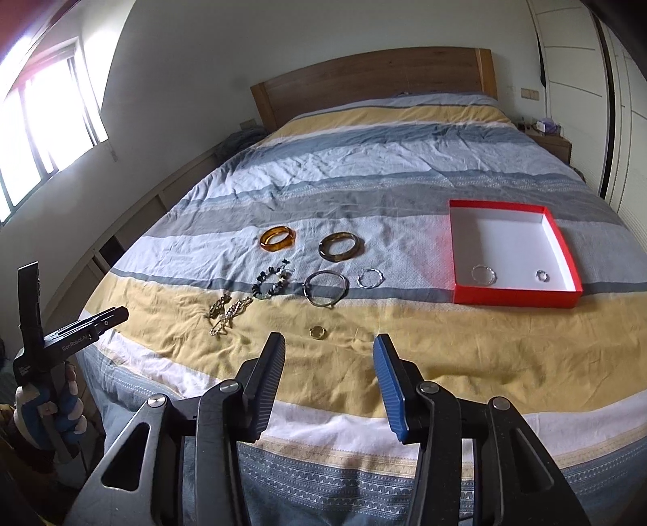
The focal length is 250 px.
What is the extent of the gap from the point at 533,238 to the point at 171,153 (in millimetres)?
2081

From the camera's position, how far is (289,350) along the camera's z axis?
0.31 m

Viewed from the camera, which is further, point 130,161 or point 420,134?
point 130,161

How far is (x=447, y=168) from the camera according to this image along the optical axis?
600 mm

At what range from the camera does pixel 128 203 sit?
1.19 m

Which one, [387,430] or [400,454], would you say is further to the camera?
[387,430]

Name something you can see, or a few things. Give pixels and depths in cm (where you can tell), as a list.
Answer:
- gold chain (234, 309)
- dark bangle (338, 258)
- red box (514, 300): 25.8 cm
- gold ring (318, 333)
- amber bangle (270, 247)
- beaded bracelet (259, 288)

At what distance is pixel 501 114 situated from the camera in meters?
0.95

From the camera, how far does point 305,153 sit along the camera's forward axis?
40.22 inches

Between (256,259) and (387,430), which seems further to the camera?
(256,259)

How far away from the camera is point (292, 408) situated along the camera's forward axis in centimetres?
25.7

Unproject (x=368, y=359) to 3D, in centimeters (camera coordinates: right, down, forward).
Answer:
(4.7, 9.9, 28.3)

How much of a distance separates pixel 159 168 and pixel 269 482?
1.92 m

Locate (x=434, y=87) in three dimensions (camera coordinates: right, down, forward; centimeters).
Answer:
(72.8, -130.1, 124.2)

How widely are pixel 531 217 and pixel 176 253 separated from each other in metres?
0.88

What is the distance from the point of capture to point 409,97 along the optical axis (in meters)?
1.21

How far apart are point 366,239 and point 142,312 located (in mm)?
537

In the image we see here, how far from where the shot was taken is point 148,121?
116.3 centimetres
